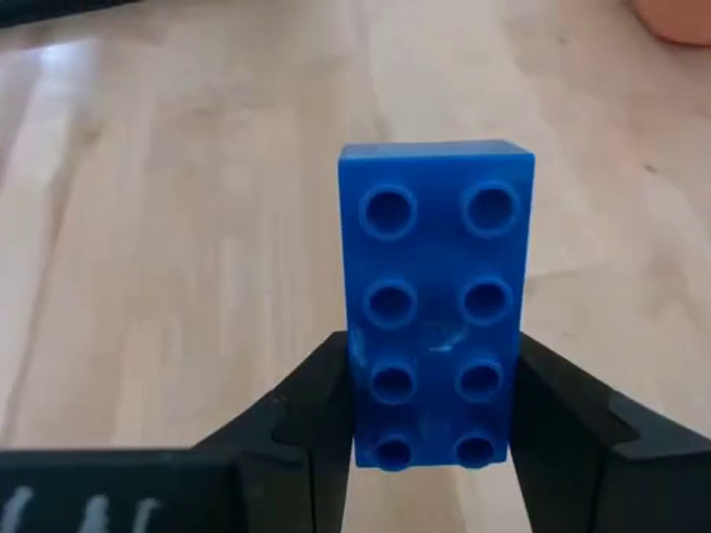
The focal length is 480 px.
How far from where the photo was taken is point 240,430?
2.50 inches

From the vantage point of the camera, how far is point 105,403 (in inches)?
8.37

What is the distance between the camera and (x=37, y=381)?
0.222 m

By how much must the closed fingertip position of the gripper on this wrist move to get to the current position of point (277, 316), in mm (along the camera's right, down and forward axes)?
(-50, 4, 114)

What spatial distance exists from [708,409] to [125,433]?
0.772 ft

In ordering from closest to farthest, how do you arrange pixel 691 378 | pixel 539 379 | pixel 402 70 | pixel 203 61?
pixel 539 379, pixel 691 378, pixel 402 70, pixel 203 61

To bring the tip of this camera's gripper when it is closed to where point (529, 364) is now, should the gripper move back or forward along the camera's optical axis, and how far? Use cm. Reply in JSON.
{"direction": "back", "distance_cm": 2.4}

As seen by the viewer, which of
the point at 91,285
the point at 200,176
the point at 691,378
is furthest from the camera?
the point at 200,176

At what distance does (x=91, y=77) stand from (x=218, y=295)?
0.704 feet

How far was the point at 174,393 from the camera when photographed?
211mm

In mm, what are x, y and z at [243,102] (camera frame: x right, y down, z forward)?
(-70, -103, 303)

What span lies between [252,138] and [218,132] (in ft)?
0.076

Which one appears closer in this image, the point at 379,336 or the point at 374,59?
the point at 379,336

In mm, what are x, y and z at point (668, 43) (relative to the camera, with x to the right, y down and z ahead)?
(188, -134, 279)

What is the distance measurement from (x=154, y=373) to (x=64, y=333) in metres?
0.055

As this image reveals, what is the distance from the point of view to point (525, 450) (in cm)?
8.2

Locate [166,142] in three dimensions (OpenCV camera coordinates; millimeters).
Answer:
(-114, -75, 293)

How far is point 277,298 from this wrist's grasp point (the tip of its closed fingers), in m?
0.130

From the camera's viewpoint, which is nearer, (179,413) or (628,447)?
(628,447)

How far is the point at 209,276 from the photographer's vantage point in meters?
0.240

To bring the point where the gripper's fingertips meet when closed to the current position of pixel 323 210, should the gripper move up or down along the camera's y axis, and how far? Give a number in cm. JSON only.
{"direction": "up", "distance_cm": 4.8}

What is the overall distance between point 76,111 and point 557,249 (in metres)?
0.311

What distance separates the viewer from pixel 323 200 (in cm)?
25.4

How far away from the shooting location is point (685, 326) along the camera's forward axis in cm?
19.4

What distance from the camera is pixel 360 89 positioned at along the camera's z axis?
0.966 ft

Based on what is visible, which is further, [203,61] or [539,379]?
[203,61]

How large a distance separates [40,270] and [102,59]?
177 millimetres
